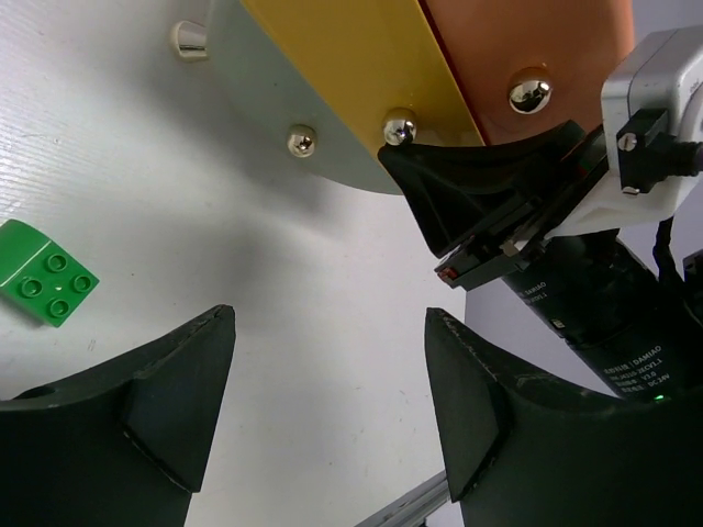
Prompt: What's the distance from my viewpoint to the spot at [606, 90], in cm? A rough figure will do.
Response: 14cm

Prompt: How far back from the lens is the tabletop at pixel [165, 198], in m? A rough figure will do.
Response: 0.28m

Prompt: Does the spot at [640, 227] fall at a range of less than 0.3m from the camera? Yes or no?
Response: no

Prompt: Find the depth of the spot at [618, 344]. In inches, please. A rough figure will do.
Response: 8in

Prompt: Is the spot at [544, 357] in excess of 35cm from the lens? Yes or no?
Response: yes

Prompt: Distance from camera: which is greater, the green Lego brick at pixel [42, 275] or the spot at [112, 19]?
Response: the spot at [112, 19]

